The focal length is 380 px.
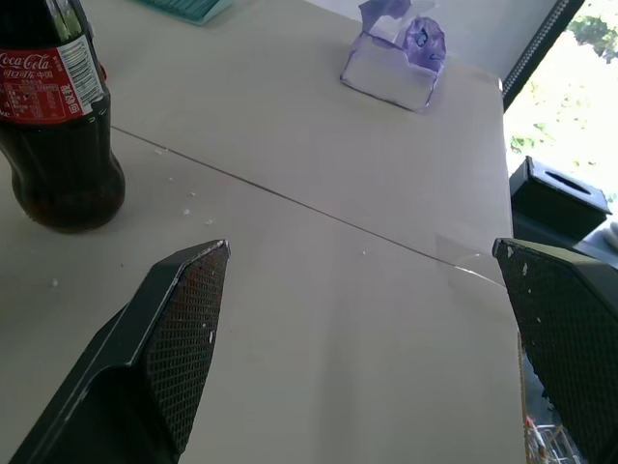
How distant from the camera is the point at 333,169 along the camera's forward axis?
347 millimetres

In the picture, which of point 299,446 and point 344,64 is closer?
point 299,446

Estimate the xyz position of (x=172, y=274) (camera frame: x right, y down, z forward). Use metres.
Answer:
(-0.026, 0.008, 0.074)

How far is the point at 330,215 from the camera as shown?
0.31 metres

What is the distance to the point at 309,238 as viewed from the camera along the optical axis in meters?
0.28

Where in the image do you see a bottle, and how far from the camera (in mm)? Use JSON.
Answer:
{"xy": [58, 125], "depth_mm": 185}

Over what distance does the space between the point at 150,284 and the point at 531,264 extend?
8.2 centimetres

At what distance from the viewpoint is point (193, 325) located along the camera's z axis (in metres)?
0.08

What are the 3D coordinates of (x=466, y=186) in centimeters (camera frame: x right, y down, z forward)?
(16.8, -4.7, 39.0)

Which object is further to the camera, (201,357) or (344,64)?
(344,64)

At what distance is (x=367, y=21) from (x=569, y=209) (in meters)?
0.76

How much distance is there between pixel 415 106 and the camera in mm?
459

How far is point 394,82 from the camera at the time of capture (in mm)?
442

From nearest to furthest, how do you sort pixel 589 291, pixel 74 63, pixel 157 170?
pixel 589 291, pixel 74 63, pixel 157 170

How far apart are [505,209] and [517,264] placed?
33.0cm

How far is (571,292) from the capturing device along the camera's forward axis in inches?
2.82

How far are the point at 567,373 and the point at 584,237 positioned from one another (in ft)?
3.47

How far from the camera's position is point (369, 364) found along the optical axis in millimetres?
230
